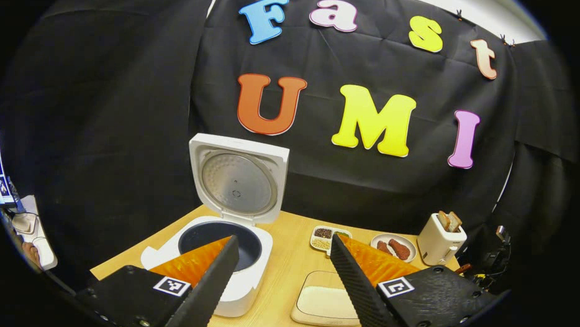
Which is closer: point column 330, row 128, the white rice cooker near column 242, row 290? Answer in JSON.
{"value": "white rice cooker near column 242, row 290"}
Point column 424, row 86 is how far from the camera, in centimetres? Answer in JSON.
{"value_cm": 63.0}
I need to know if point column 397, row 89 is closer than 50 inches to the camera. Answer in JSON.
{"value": true}
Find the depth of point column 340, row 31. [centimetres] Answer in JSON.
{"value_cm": 65.0}
